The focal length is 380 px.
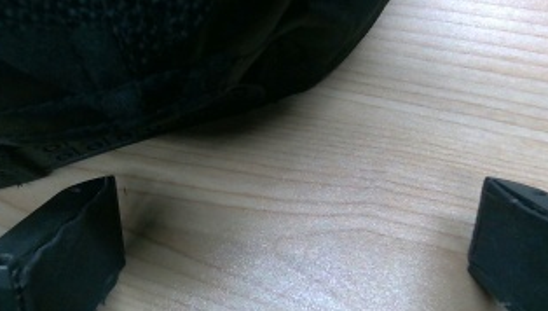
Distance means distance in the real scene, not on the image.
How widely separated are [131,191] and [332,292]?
0.068 meters

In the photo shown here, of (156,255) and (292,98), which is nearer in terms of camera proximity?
(156,255)

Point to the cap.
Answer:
(110, 53)

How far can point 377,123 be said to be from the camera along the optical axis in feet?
0.433

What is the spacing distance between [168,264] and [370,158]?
71 millimetres

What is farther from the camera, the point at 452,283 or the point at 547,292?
the point at 452,283

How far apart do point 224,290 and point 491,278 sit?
65 millimetres

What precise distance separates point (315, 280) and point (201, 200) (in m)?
0.041

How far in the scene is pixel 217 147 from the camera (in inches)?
4.96

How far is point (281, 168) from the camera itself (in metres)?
0.123

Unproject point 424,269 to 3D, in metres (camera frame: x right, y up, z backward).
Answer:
(0.042, -0.032, -0.107)

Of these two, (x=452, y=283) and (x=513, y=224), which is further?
(x=452, y=283)

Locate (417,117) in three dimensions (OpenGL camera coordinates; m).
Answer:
(0.050, 0.013, -0.133)

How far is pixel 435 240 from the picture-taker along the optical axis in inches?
4.38

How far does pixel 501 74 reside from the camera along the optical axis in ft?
0.469

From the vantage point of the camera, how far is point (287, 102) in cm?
13.5

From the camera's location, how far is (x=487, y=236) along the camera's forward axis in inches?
3.25

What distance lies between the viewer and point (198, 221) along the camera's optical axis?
0.113 metres
